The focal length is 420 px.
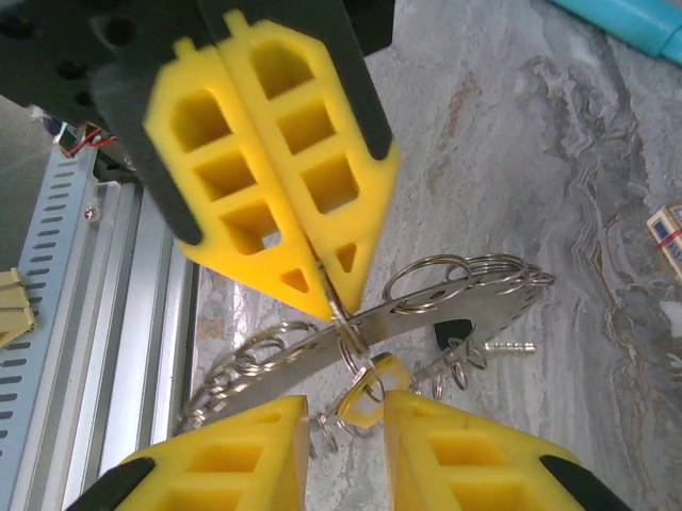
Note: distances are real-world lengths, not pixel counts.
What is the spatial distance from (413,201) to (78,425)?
256 mm

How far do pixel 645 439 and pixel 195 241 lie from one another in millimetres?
248

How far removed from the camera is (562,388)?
0.753ft

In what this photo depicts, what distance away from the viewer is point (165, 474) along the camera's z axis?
0.061 metres

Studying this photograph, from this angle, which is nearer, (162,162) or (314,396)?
(162,162)

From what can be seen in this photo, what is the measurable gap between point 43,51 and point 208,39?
0.117ft

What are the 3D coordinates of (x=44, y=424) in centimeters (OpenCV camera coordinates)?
(-18.2, 10.3, 25.1)

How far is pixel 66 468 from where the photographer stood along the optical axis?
9.41 inches

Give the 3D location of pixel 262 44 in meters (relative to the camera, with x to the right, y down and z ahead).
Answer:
(-0.015, -0.041, 0.080)

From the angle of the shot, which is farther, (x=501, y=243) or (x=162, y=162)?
(x=501, y=243)

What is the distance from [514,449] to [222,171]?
7.5 cm

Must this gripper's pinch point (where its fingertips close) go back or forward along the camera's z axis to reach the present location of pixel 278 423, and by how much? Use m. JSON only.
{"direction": "back", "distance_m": 0.017}

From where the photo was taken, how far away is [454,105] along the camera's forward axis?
32.6 cm

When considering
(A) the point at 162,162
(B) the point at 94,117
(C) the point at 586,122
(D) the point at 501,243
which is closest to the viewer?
(A) the point at 162,162

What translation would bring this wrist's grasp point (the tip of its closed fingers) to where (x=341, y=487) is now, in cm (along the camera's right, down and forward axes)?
(-0.2, 8.8, 12.7)

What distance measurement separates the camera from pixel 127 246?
302 mm

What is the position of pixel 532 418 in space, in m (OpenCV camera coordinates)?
(0.103, 0.089, 0.224)

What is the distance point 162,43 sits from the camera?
0.081m

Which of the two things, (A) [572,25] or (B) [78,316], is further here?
(A) [572,25]

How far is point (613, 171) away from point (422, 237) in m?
0.142

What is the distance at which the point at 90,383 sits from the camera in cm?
26.0

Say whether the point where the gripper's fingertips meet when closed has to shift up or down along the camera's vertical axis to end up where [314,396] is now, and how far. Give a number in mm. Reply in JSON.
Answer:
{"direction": "down", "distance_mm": 47}

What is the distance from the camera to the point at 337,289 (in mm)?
91

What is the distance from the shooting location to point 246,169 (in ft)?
0.293

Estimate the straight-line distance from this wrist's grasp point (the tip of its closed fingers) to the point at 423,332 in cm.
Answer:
16.5

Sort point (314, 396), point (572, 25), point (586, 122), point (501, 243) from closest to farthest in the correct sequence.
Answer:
point (314, 396) → point (501, 243) → point (586, 122) → point (572, 25)

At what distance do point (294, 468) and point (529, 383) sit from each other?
0.196m
